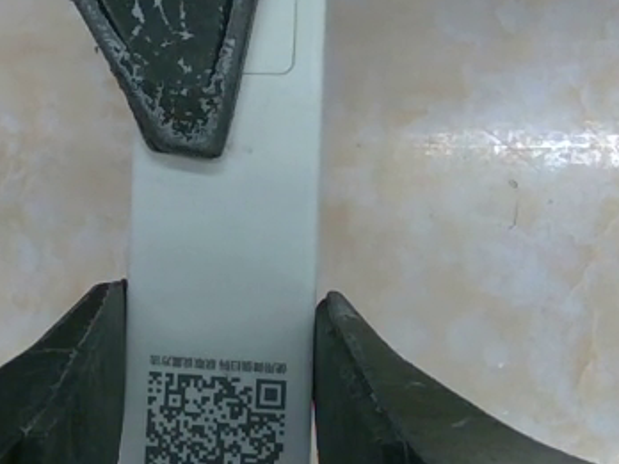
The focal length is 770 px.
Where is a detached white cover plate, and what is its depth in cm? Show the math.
Location: (216, 450)
Edge pixels: (133, 163), (318, 170)
Size in the image = sqrt((318 - 133)^2 + (170 - 163)^2) = 185 px
Physical size ≈ 3.4 cm
Depth = focal length * physical size / size in the image = 770 * 3.4 / 185 = 14.2 cm
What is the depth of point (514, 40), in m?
0.336
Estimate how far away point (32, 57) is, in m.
0.403
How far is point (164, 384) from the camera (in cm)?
13.9
